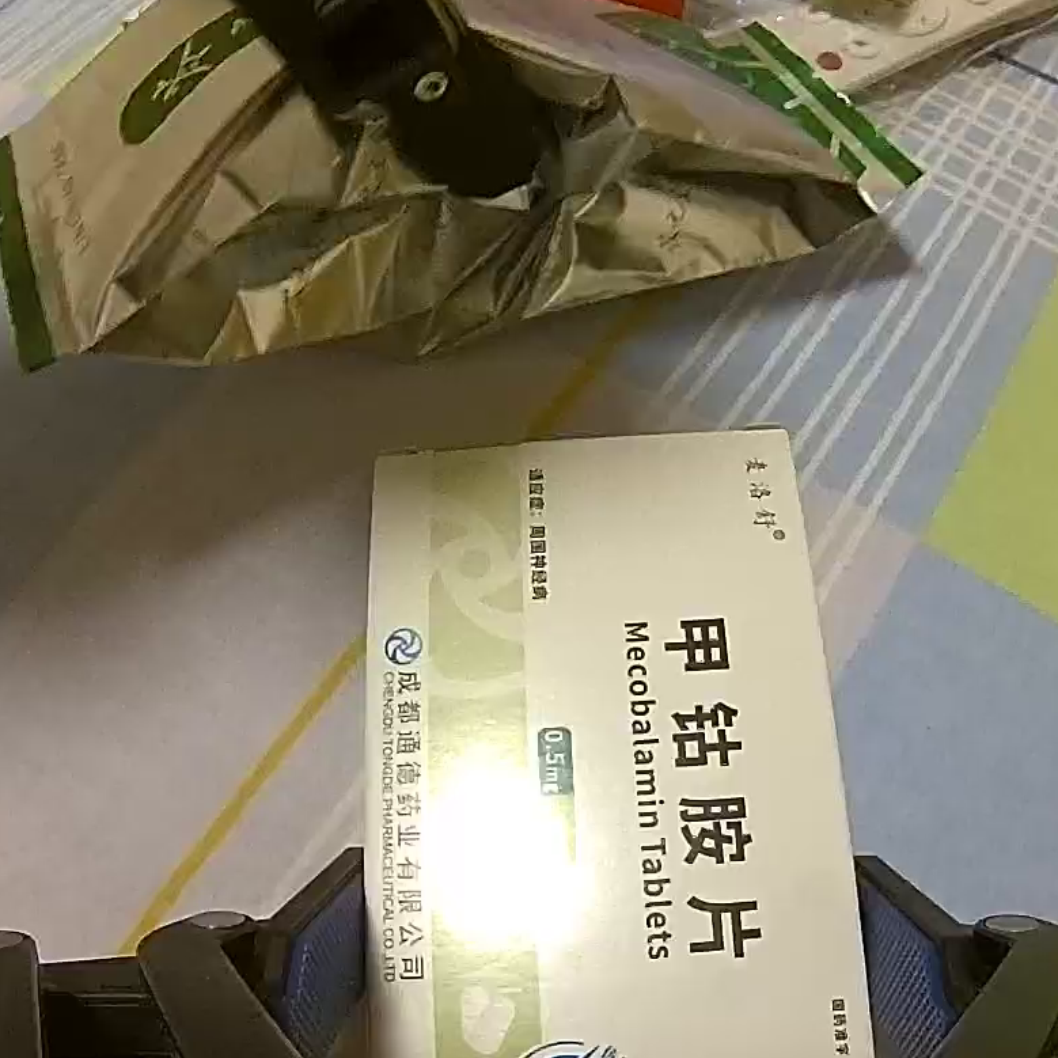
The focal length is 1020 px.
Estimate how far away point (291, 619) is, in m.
0.180
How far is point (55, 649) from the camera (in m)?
0.179
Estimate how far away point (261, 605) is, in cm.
18.1
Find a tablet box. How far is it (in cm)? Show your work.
Pixel: (618, 780)
Endpoints: (371, 824), (844, 796)
Size in pixels = sqrt((844 - 371)^2 + (824 - 796)^2) = 474 px
Physical size: about 6.4 cm
Distance from the camera = focal length * physical size / size in pixels = 1020 * 6.4 / 474 = 13.8 cm
